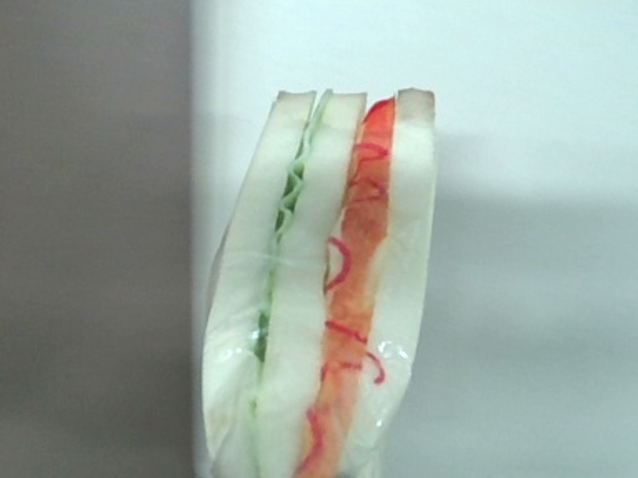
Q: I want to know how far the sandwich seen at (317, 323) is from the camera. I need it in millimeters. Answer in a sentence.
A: The estimated depth of the sandwich seen at (317, 323) from the camera is 124mm.
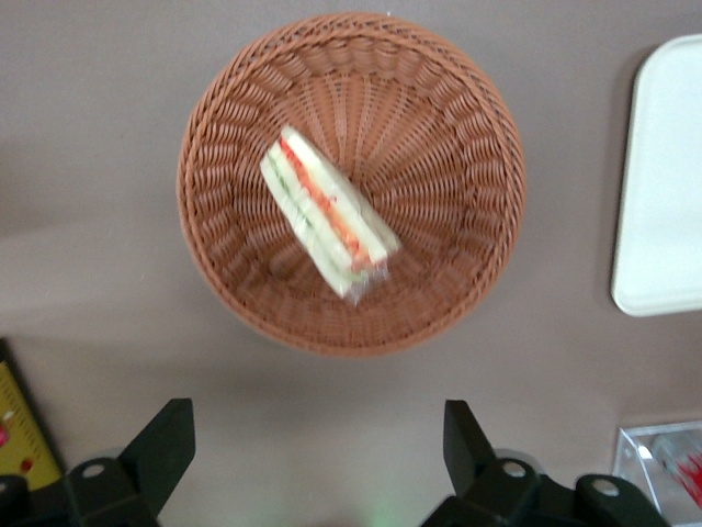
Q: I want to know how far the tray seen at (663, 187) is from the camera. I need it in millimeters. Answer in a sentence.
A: The estimated depth of the tray seen at (663, 187) from the camera is 411mm.
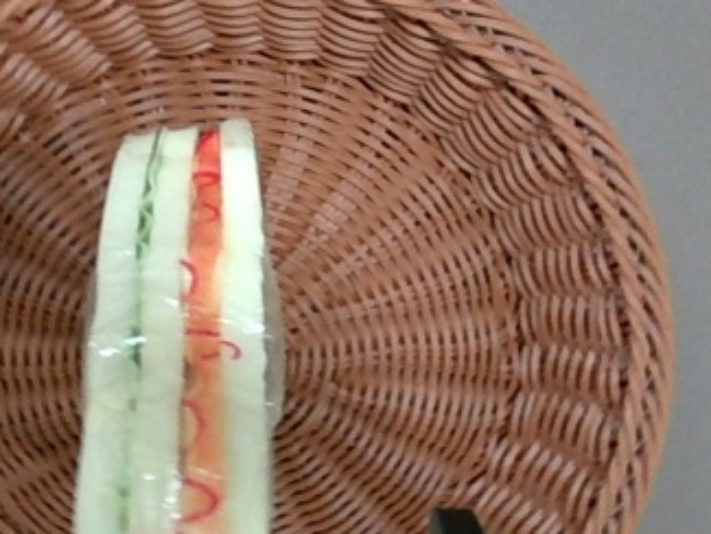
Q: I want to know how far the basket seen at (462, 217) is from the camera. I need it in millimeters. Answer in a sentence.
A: The estimated depth of the basket seen at (462, 217) from the camera is 319mm.
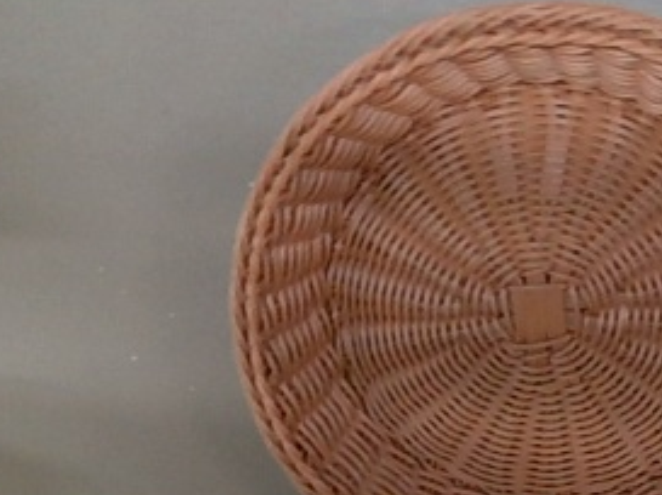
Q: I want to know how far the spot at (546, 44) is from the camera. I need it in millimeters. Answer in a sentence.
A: The estimated depth of the spot at (546, 44) from the camera is 387mm.
